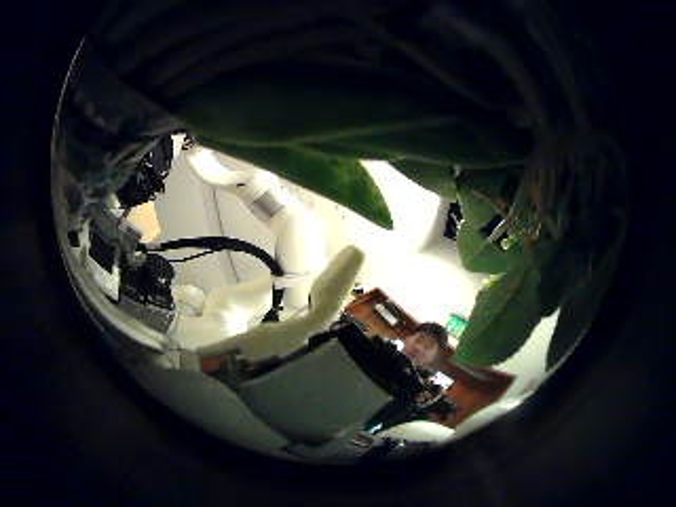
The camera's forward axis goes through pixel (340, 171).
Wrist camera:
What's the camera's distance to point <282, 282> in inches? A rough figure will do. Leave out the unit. 9
